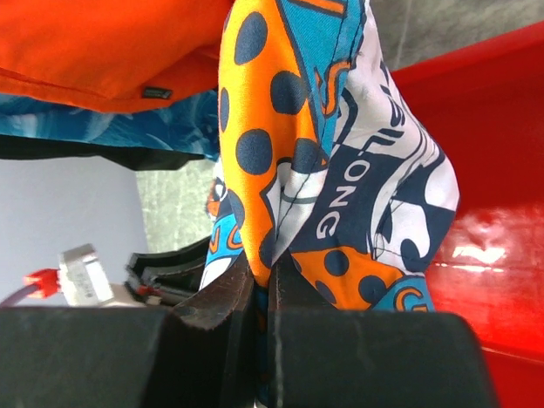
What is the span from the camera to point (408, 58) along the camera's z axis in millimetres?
350

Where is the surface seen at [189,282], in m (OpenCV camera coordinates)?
(-0.070, 0.066, 0.293)

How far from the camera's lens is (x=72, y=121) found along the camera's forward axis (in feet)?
1.179

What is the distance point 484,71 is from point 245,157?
25.4 cm

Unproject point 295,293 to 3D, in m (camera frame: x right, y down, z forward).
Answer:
(0.006, 0.022, 0.085)

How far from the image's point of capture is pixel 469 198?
0.325 meters

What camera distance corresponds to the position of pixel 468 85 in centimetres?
29.0

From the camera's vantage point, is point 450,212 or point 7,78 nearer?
point 450,212

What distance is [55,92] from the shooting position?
11.73 inches

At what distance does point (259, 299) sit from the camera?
89 millimetres

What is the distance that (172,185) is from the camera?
2.406ft

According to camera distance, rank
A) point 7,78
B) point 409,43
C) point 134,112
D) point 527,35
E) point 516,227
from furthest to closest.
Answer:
point 134,112, point 409,43, point 516,227, point 7,78, point 527,35

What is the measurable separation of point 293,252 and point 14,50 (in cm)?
26.2

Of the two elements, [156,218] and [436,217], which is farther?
[156,218]

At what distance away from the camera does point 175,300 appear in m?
0.284

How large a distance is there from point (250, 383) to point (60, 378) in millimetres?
59

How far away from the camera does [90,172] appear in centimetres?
81.6

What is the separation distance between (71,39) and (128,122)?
0.137 meters

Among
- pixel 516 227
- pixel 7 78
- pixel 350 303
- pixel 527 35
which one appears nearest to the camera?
pixel 350 303

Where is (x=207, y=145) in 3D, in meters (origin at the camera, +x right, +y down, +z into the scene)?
(-0.098, -0.089, 0.522)

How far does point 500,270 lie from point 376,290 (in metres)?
0.235

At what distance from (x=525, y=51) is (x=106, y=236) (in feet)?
2.793

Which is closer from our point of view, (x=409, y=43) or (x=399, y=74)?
(x=399, y=74)
